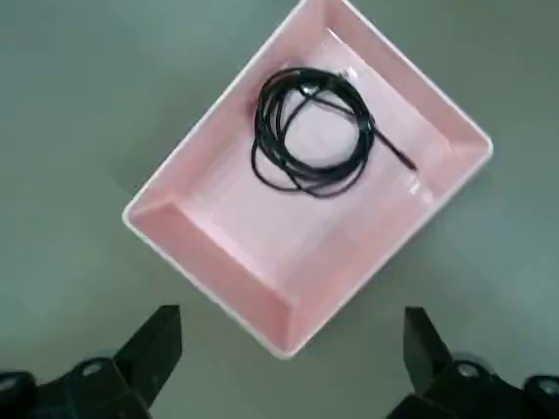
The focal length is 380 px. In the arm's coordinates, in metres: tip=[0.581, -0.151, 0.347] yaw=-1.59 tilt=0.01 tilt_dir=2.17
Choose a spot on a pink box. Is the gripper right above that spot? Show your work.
Pink box: pixel (281, 259)
Where the gripper would land: (315, 194)
Error right in the picture ≈ -0.046 m
Error up in the picture ≈ -0.089 m
Picture right, in the arm's axes = (cos(yaw), sin(yaw)) = (cos(-1.59), sin(-1.59)) = (-0.019, -1.000)
Picture up, in the arm's axes = (-sin(yaw), cos(yaw)) = (1.000, -0.019)
Move = error right × picture right + error up × picture up = -0.046 × (-0.019, -1.000) + (-0.089) × (1.000, -0.019) = (-0.088, 0.048) m
Goal = tip + move = (0.581, -0.151) + (-0.088, 0.048) = (0.493, -0.103) m
Distance to move = √((-0.088)² + 0.048²) = 0.100 m
Lined up (within 0.02 m)? 0.100 ≥ 0.02, so no
